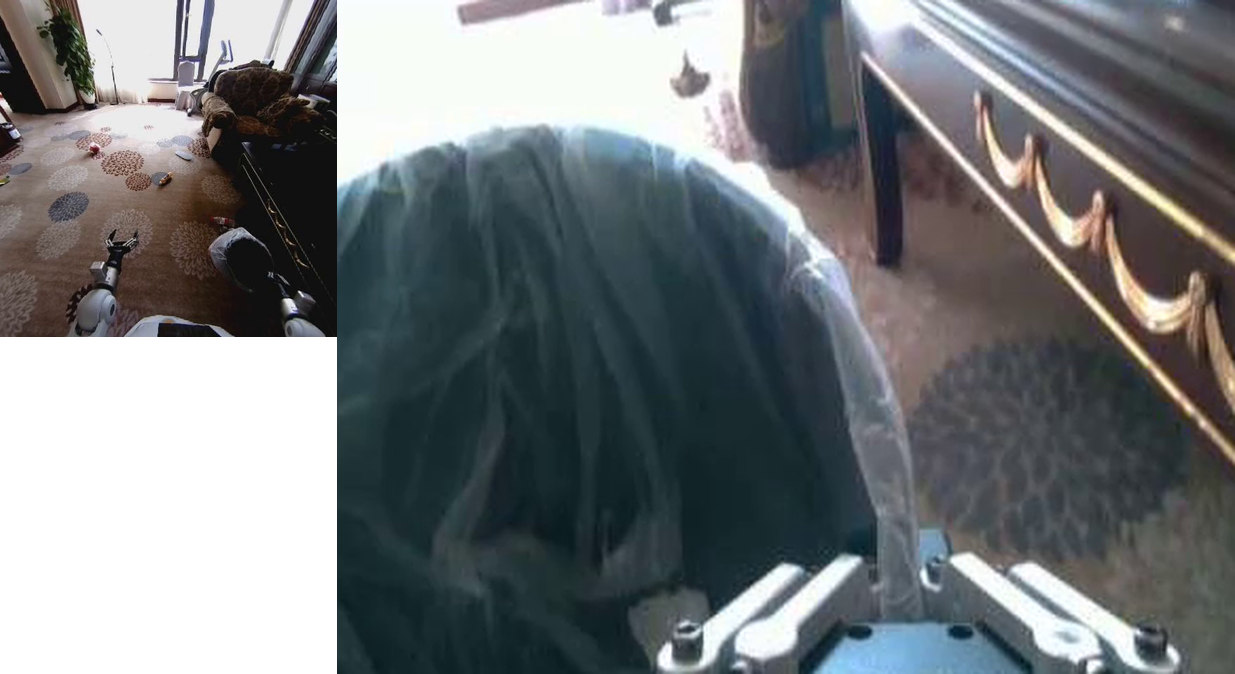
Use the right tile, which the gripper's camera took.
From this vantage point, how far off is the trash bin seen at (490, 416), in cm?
24.2
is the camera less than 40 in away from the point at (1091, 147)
Yep
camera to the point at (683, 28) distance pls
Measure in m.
2.947
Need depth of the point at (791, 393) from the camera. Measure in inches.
9.4
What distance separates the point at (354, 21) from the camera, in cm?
368.1
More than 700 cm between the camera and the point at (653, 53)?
Nope
